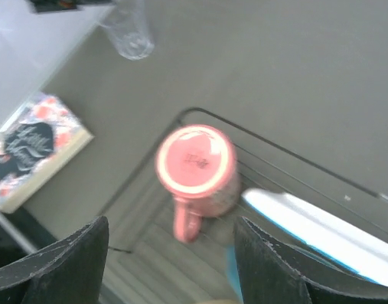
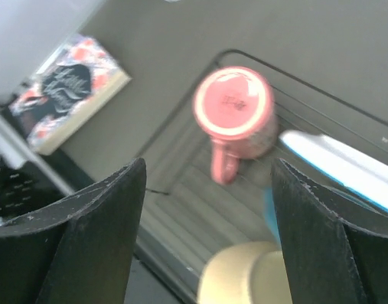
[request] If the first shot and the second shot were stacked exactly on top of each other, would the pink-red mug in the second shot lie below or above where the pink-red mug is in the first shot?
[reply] above
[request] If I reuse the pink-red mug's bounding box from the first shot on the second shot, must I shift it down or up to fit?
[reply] up
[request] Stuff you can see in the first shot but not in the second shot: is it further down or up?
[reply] up
